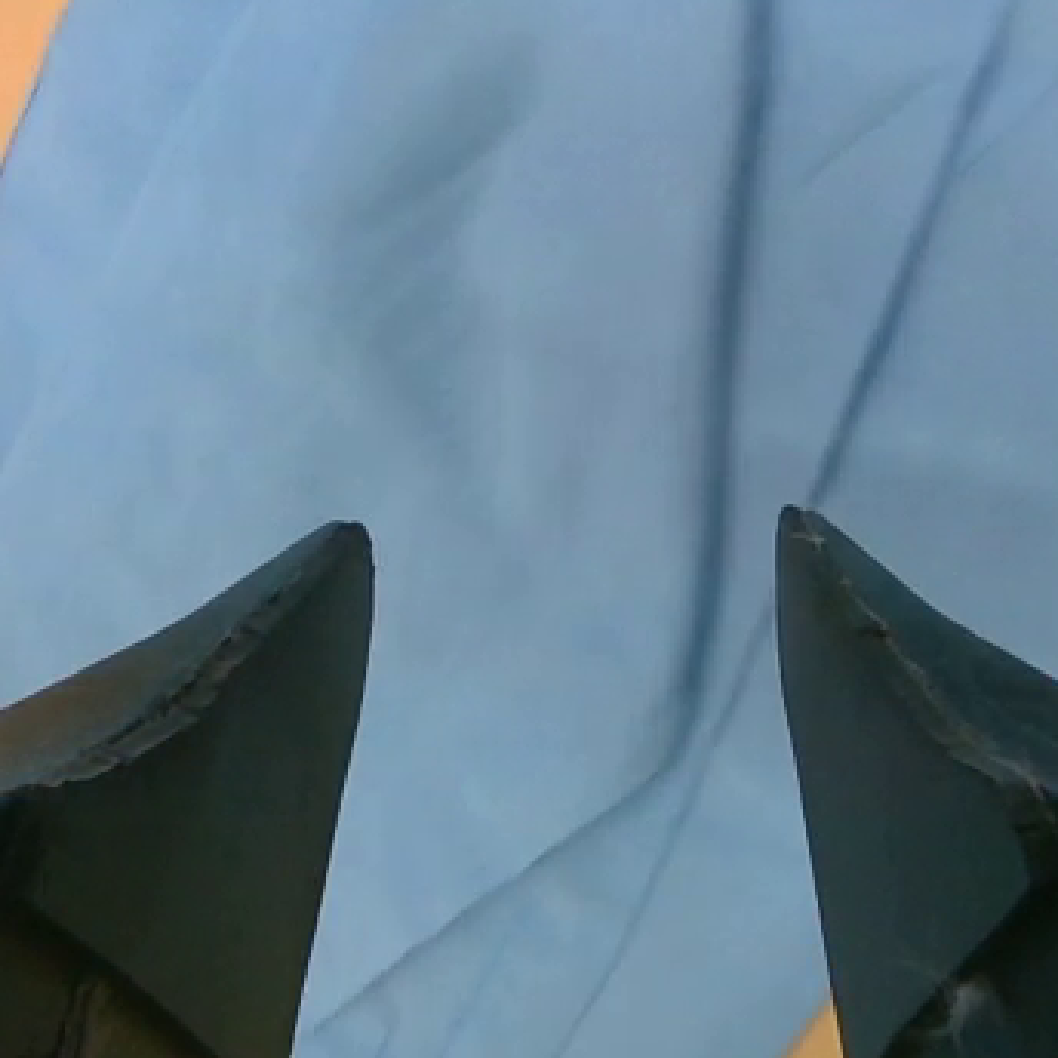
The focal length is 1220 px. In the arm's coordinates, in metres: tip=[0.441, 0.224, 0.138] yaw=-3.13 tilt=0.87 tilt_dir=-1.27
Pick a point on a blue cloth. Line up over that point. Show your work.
Blue cloth: at (641, 195)
Going straight down, the gripper lands at: (745, 460)
Error right in the picture: about -0.020 m
Error up in the picture: about 0.052 m
Picture right, in the arm's axes = (cos(yaw), sin(yaw)) = (cos(-3.13), sin(-3.13)) = (-1.000, -0.012)
Picture up, in the arm's axes = (-sin(yaw), cos(yaw)) = (0.012, -1.000)
Move = error right * picture right + error up * picture up = -0.020 * (-1.000, -0.012) + 0.052 * (0.012, -1.000) = (0.021, -0.052) m
Target = tip + move = (0.441, 0.224) + (0.021, -0.052) = (0.462, 0.172) m
Length of the move = sqrt(0.021^2 + (-0.052)^2) = 0.056 m
Already lined up (within 0.02 m)? 0.056 >= 0.02, so no
